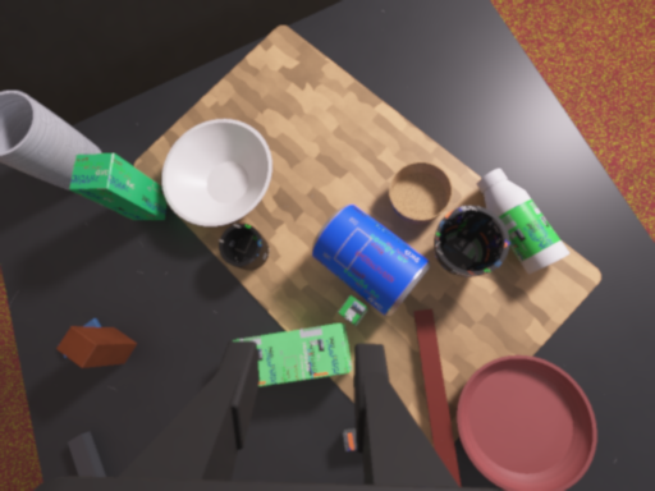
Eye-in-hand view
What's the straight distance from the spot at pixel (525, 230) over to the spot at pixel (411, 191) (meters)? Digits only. 0.131
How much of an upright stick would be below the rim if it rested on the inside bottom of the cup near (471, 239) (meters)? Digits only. 0.066
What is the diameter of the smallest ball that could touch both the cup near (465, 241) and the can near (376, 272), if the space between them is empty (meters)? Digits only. 0.008
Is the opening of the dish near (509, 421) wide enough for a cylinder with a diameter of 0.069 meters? yes
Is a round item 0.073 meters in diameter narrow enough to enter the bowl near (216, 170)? yes
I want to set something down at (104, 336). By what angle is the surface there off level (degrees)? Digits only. 90
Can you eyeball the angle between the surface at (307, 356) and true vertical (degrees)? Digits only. 90
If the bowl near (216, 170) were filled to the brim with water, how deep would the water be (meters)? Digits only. 0.036
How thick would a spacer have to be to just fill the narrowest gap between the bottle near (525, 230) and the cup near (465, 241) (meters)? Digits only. 0.017
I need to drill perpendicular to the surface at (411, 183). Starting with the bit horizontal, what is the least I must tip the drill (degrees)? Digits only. 90
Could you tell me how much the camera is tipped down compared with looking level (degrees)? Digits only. 75
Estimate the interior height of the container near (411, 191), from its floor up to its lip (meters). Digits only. 0.023
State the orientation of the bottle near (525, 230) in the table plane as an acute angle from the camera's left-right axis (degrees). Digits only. 63
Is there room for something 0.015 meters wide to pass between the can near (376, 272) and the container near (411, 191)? yes
